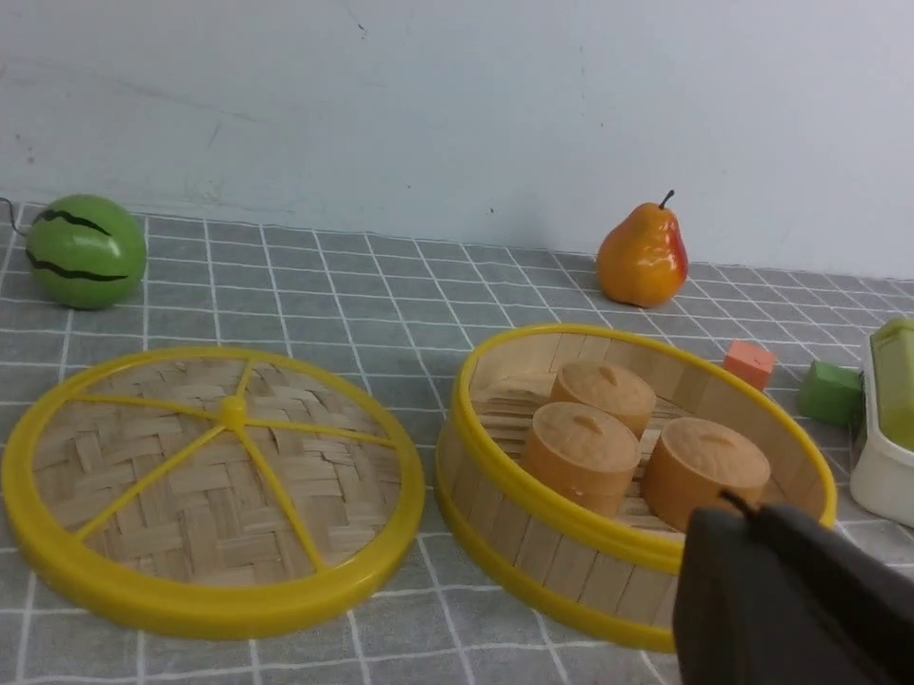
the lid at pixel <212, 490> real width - 0.212 m
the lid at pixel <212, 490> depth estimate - 0.424 m
